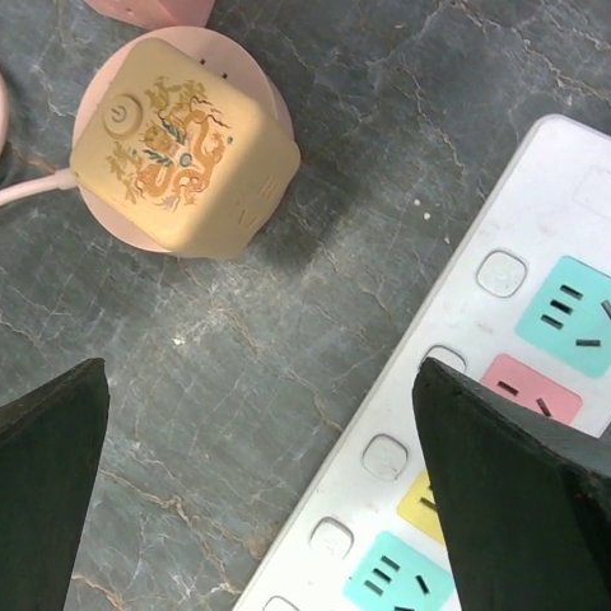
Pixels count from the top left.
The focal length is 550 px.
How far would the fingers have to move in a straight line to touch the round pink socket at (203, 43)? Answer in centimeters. 16.0
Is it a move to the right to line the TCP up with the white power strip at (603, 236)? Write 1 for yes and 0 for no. 1
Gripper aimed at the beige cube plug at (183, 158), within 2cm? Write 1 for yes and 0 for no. 0
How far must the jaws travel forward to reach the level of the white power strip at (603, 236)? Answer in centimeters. 6.1
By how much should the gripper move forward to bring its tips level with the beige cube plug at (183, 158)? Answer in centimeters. 6.7
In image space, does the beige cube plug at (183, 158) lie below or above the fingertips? above
